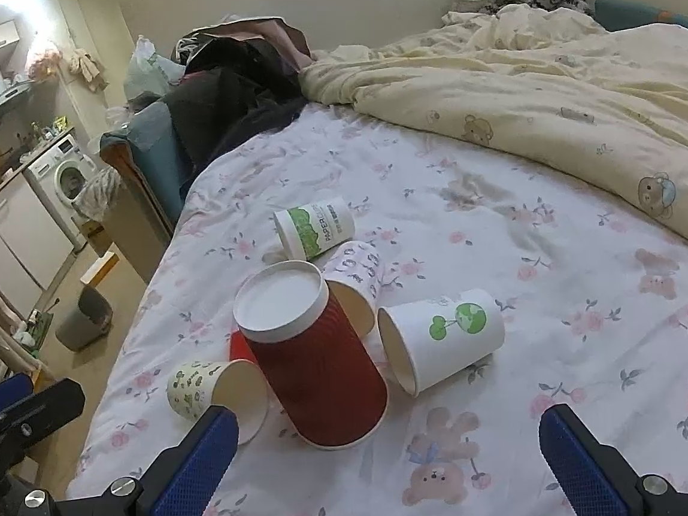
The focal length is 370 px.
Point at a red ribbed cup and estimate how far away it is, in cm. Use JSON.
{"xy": [322, 366], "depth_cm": 21.8}
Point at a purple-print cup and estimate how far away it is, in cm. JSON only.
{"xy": [351, 280], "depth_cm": 30.4}
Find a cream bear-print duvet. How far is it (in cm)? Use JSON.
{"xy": [672, 102], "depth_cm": 39.9}
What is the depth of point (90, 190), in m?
0.703
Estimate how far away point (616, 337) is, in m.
0.266
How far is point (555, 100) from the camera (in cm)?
45.4
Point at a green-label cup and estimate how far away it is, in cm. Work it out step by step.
Pixel: (314, 231)
Edge pixels: (279, 239), (354, 222)
Apparent size = sqrt((354 - 279)^2 + (239 - 222)^2) = 77 px
Actual size: about 8.9 cm
Depth = focal length * actual size / apparent size = 370 * 8.9 / 77 = 42.8 cm
